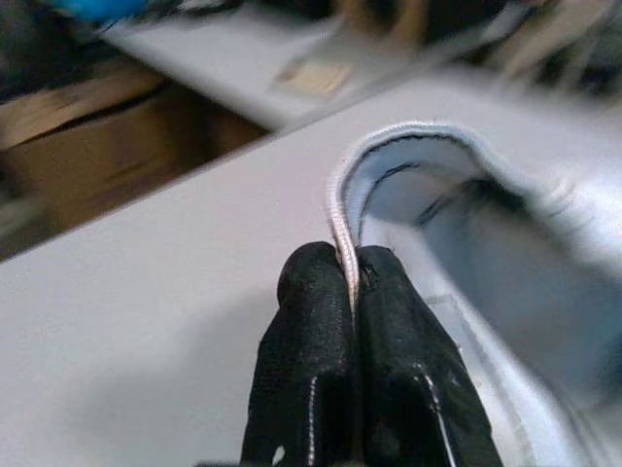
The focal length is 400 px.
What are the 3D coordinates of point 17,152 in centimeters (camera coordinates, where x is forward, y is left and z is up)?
(88.7, 67.0, 19.1)

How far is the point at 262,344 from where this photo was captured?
6.7cm

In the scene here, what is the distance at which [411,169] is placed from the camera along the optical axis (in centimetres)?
11.0

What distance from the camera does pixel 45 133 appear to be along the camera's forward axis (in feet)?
3.06

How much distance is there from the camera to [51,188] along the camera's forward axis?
972 millimetres

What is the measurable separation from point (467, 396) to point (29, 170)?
44.09 inches

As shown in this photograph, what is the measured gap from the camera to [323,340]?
2.43 inches

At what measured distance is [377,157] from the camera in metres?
0.10

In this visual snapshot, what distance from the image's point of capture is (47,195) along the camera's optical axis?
97.6 centimetres

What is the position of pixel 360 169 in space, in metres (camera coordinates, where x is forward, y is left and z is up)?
(0.099, -0.012, 0.017)

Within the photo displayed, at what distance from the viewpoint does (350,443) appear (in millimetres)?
61

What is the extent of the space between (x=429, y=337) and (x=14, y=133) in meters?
1.17

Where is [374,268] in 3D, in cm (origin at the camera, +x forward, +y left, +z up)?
(7.8, -1.2, -0.6)

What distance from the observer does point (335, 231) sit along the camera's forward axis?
89 mm
